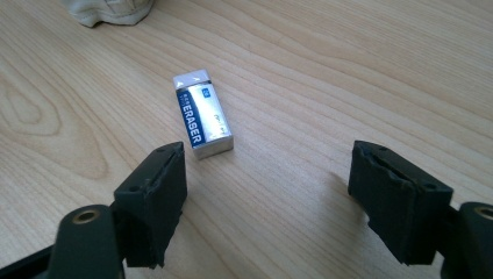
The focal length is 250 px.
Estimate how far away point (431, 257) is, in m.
0.063
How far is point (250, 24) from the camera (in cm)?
15.9
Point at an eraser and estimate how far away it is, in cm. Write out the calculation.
Pixel: (201, 114)
Edges: (183, 119), (221, 107)
Span in the image = √((221 − 183)² + (119 − 107)²) = 40 px
Real span ≈ 1.7 cm
Depth = focal length × real span ÷ span in the image = 250 × 1.7 ÷ 40 = 10.6 cm
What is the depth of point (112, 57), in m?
0.144
